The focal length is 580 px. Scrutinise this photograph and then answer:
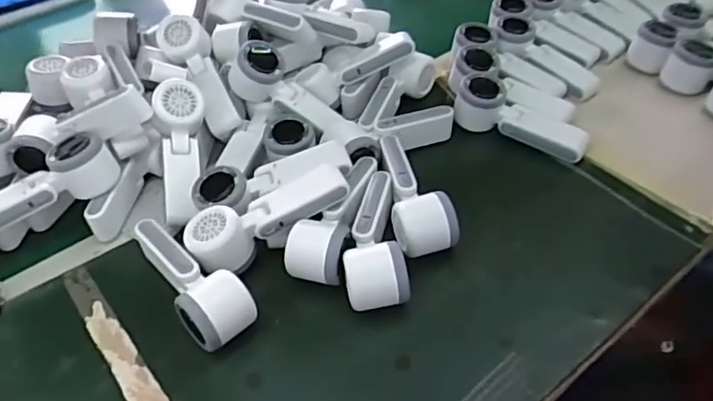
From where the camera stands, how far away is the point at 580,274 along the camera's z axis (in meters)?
0.59

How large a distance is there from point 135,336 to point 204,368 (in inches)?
3.03

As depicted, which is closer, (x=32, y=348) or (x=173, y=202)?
(x=32, y=348)

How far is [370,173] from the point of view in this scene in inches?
24.98

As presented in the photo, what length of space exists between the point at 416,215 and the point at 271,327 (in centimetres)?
17.6

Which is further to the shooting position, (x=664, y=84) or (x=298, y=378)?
(x=664, y=84)

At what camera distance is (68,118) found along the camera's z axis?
623mm

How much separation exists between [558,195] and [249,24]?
0.43m

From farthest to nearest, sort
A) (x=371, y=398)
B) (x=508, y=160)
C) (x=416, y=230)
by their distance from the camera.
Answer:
(x=508, y=160), (x=416, y=230), (x=371, y=398)

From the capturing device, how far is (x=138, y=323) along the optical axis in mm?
549

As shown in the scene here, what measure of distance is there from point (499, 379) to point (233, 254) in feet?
0.88

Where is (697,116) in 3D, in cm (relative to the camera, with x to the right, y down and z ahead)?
(42.9, -10.5, 72.8)

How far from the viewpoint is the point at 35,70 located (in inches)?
28.87

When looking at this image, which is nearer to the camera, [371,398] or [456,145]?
[371,398]

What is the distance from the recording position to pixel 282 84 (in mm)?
711

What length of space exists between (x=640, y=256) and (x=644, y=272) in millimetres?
18

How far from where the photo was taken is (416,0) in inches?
43.42

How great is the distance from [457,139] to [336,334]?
1.022ft

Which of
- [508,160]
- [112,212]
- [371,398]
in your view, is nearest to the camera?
[371,398]

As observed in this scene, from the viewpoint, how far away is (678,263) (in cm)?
55.3

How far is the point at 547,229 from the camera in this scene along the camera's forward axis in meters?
0.65

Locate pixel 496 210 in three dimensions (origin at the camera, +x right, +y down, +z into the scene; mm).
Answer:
(167, 11, 693)

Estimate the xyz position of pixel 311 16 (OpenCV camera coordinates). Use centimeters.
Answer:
(-6.0, -24.2, 76.1)
